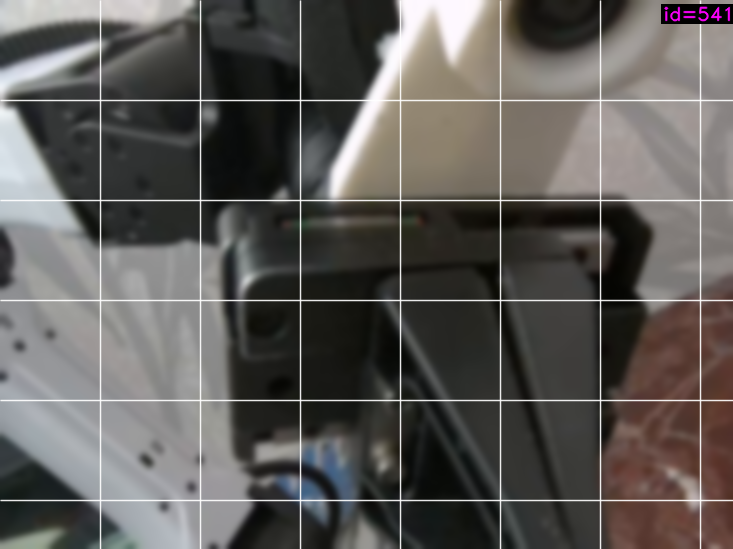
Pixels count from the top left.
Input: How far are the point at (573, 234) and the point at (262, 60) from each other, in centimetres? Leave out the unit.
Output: 11.8
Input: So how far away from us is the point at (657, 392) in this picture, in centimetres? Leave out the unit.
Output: 55.7
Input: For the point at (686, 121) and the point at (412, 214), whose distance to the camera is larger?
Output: point at (686, 121)
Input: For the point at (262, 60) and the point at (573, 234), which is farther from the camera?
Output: point at (262, 60)
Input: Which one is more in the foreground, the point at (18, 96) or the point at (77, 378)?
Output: point at (18, 96)
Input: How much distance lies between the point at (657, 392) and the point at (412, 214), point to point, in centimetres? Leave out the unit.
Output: 47.6
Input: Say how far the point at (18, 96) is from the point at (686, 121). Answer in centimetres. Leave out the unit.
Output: 59.4
